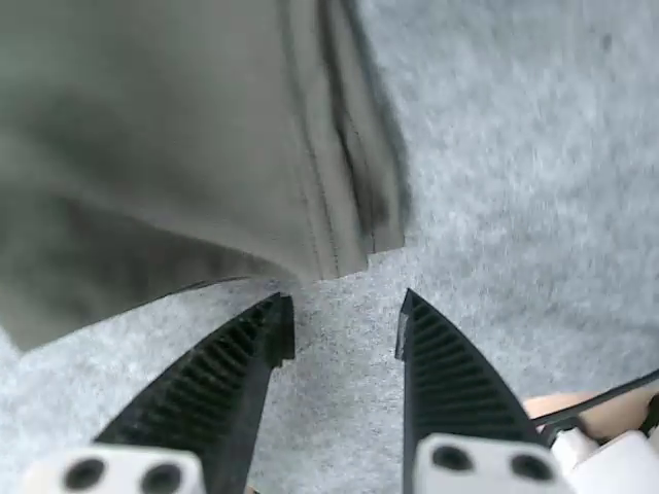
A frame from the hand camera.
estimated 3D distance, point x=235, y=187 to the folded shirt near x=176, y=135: 30 millimeters
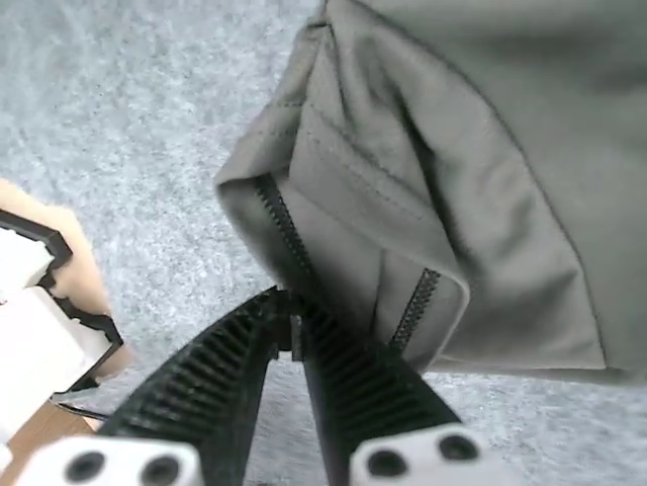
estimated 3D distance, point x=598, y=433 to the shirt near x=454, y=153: 134 millimeters
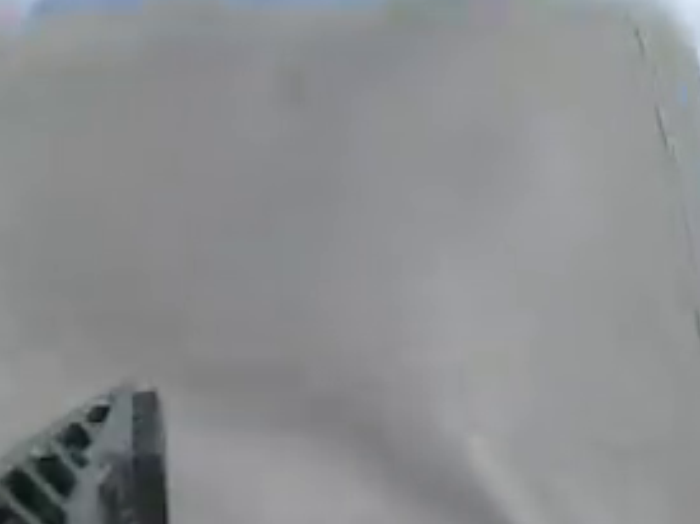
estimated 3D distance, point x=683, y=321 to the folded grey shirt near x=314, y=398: 107 millimeters
